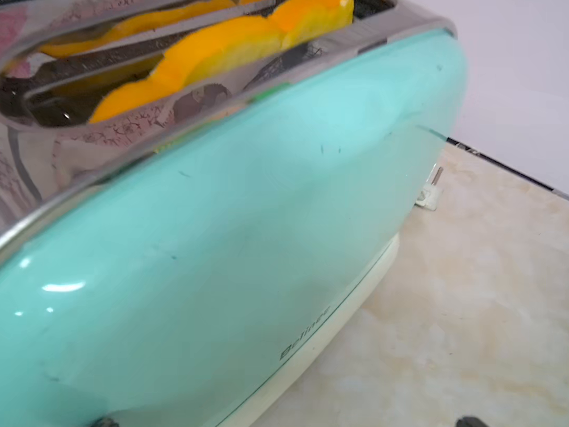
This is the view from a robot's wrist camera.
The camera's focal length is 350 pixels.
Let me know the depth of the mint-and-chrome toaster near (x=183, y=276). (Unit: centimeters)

8.8 cm

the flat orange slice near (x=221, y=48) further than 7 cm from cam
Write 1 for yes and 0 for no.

1

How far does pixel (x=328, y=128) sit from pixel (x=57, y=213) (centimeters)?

7.6 cm

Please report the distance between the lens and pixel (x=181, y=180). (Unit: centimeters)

8.5 cm

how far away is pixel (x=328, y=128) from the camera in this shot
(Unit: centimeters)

11.1 cm

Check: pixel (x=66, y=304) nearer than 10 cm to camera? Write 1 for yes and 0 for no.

1

